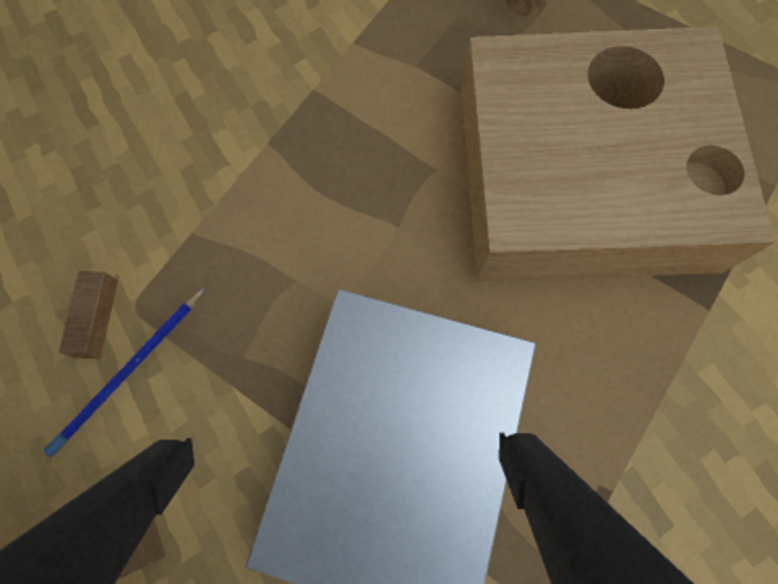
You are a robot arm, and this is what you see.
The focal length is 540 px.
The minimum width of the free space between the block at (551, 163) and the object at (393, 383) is 39 mm.
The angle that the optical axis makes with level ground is 73 degrees.
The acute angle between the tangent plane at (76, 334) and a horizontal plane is 0 degrees.
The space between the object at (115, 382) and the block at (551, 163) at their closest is 175 mm.
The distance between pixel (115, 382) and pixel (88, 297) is 55 mm.
